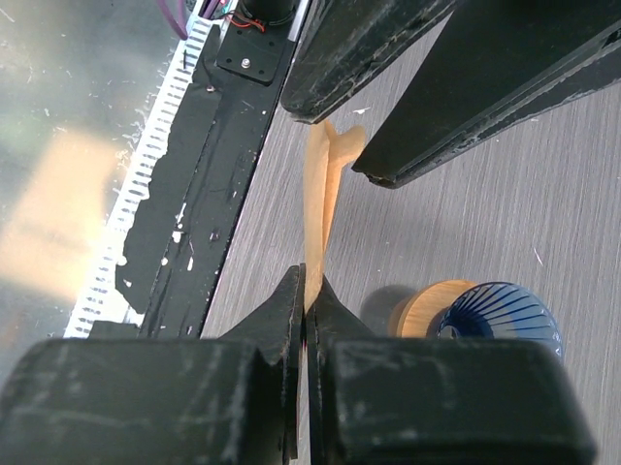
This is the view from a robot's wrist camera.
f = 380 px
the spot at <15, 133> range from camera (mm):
402
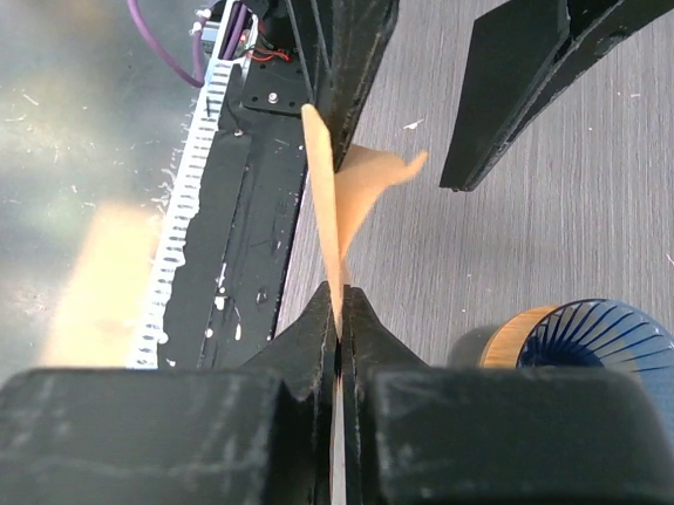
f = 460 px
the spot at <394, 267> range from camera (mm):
445
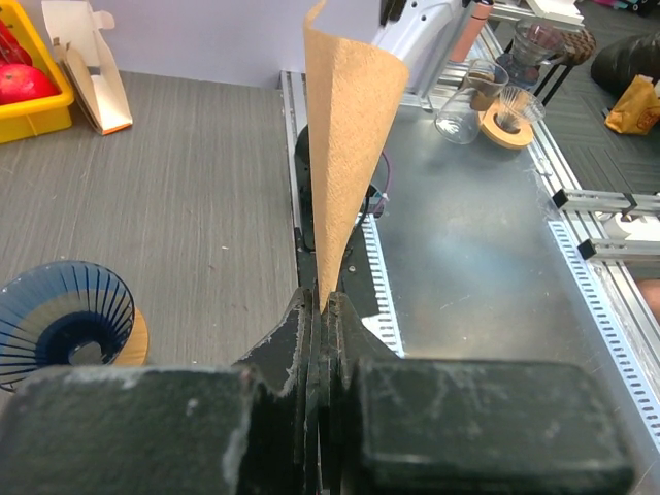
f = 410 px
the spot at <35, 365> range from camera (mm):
287
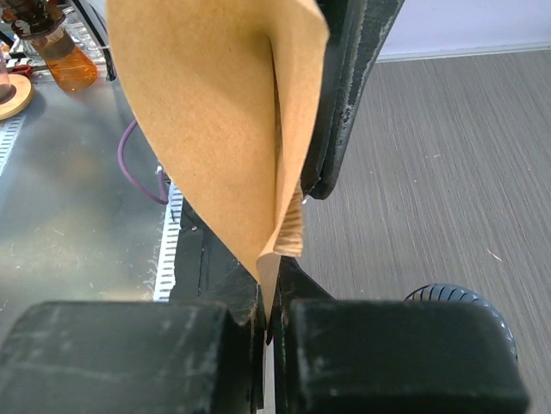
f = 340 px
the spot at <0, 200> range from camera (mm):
603
